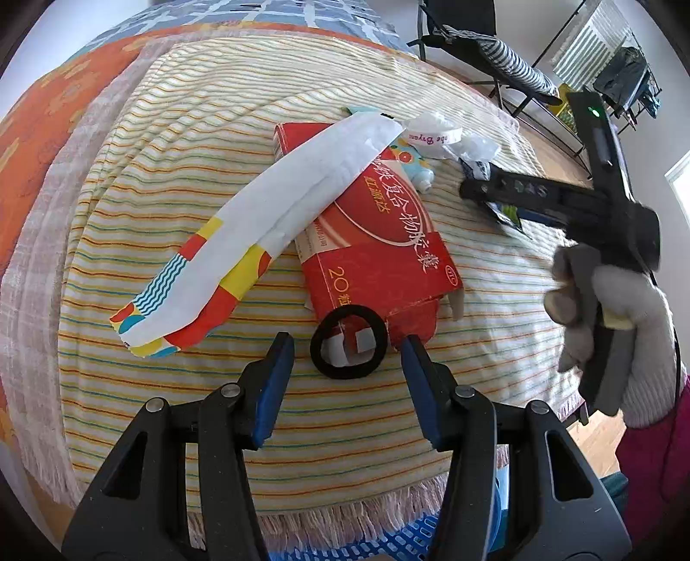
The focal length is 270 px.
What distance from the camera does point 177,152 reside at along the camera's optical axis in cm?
13.9

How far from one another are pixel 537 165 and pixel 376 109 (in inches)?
13.02

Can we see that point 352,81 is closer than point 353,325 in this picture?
No

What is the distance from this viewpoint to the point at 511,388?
6.10 inches

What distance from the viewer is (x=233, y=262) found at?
9.5cm

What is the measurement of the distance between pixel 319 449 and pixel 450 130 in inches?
9.00

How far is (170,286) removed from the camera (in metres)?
0.087

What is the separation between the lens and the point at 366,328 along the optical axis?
0.116 m

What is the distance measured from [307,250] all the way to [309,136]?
7.8 centimetres

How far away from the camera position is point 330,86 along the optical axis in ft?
0.703

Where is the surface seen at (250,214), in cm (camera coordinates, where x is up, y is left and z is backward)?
(2.4, 4.0, -10.6)

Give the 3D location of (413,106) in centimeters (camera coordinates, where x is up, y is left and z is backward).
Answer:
(18.7, -7.7, -25.2)

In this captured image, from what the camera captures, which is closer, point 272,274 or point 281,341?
point 281,341

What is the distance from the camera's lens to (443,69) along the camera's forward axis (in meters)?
1.289

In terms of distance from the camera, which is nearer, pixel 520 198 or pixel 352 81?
pixel 520 198

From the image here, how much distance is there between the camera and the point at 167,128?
14.1 centimetres

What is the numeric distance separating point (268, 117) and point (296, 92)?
5.0 centimetres
